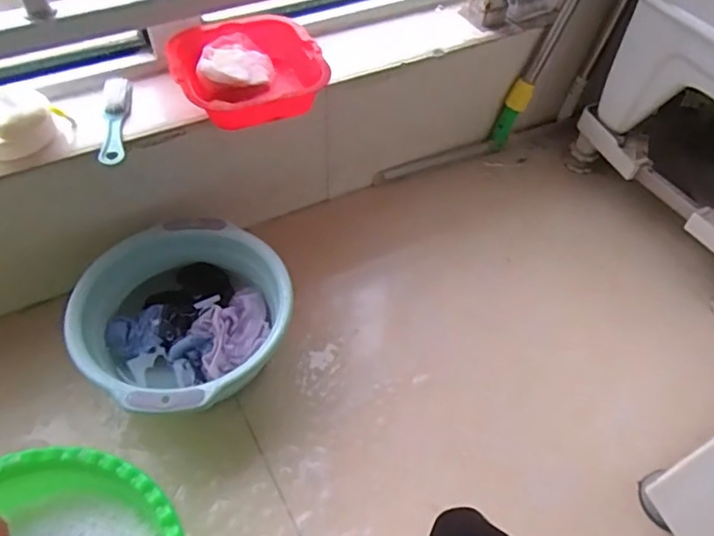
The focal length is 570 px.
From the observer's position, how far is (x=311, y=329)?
83.6cm

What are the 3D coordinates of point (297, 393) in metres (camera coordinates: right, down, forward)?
(-0.081, 0.171, 0.773)

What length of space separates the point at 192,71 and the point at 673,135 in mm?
946

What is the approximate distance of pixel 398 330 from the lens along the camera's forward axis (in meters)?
0.857

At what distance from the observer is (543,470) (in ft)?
2.351

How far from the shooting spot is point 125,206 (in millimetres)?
861

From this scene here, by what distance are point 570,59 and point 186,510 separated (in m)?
0.945

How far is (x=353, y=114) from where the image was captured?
88.3 centimetres

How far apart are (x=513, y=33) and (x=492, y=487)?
70.7 centimetres

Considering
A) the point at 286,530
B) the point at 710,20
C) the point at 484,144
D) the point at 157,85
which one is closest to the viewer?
the point at 286,530

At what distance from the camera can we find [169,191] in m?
0.889

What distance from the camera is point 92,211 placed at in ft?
2.715

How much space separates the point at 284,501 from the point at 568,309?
508mm

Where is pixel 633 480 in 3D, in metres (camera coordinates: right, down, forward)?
(0.356, 0.273, 0.701)

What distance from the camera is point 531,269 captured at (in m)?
0.933

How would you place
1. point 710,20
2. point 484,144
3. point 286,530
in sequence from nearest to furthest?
point 286,530, point 710,20, point 484,144

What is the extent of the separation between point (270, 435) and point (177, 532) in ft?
0.654

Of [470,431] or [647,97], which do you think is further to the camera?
[647,97]

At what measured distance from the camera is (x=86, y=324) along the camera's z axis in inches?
28.82

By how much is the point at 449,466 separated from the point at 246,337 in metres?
0.318

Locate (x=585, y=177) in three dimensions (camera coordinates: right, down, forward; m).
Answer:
(0.428, -0.169, 1.053)

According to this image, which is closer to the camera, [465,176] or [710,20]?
[710,20]

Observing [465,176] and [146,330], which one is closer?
[146,330]
